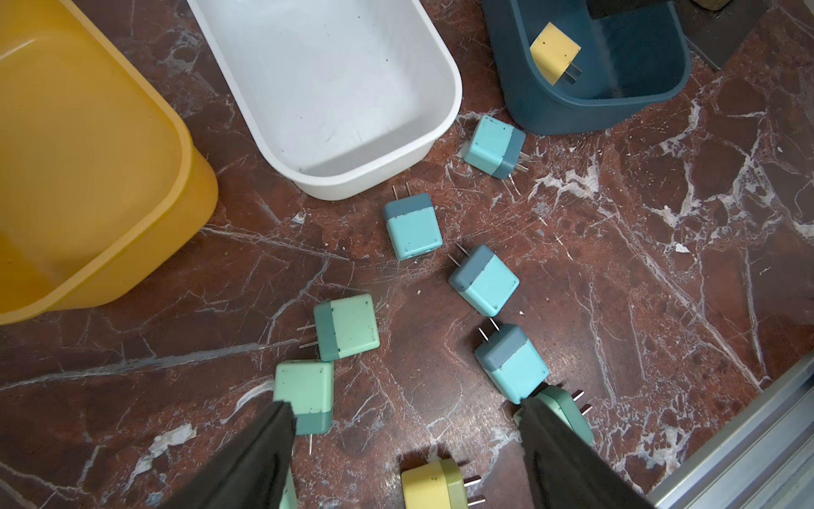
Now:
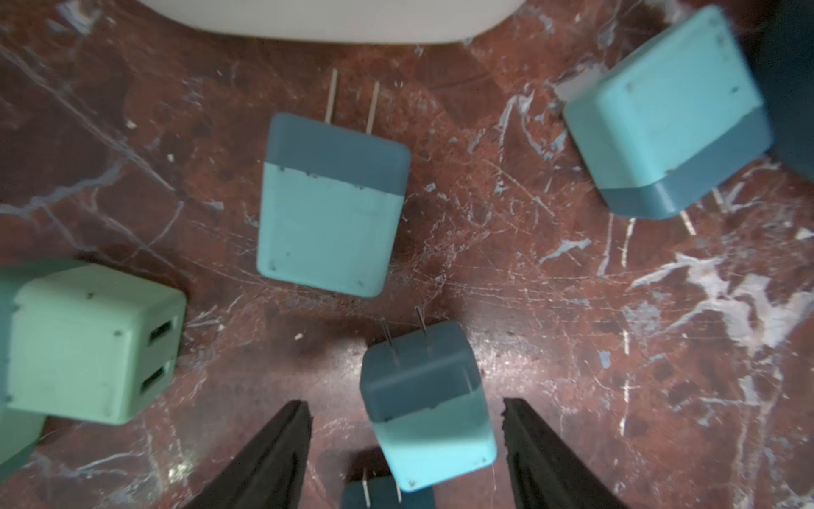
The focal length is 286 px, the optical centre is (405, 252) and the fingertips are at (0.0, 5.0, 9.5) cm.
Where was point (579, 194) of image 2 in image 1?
[487, 181]
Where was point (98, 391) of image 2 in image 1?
[368, 331]
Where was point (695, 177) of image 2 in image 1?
[511, 153]
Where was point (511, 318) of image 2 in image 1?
[494, 237]
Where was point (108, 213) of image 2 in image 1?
[328, 282]
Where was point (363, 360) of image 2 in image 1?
[448, 284]
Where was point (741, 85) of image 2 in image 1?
[505, 126]
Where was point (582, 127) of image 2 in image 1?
[472, 160]
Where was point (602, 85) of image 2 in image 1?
[469, 146]
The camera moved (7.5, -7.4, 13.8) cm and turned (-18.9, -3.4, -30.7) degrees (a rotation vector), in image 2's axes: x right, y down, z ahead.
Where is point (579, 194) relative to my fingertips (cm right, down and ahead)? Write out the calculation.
In image 1: (487, 181)
Lens distortion: small, but non-square pixels can throw off triangulation
Depth ≈ 11.4 cm
Right of the camera = (x − centre x) × depth / focal length = (579 − 405) × 11.4 / 286 = 6.9 cm
Down from the camera = (y − centre y) × depth / focal length = (194 − 252) × 11.4 / 286 = -2.3 cm
Offset = (right, down, depth) − fingertips = (6.9, -2.3, 11.4) − (0.0, 5.0, 9.5) = (6.9, -7.3, 1.9) cm
Between the fingers? no
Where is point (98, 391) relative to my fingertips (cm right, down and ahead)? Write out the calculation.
In image 1: (368, 331)
Lens distortion: small
Without the rotation = (368, 331) rotated by (18.9, 3.4, 30.7) degrees = (376, 214)
Shift in x = 376 − 98 = 278 px
Pixels from centre = 376 − 405 = -29 px
Depth = (focal length × move right − pixels from centre × move ahead) / shift = (286 × 7.5 − (-29) × 13.8) / 278 = (2145 − (-400.2)) / 278 = 2545.2 / 278 = 9.2 cm
Right of the camera ≈ -10.0 cm
Down from the camera ≈ 4.2 cm
Offset = (right, down, depth) − fingertips = (-10.0, 4.2, 9.2) − (0.0, 5.0, 9.5) = (-10.0, -0.8, -0.3) cm
Between the fingers? no
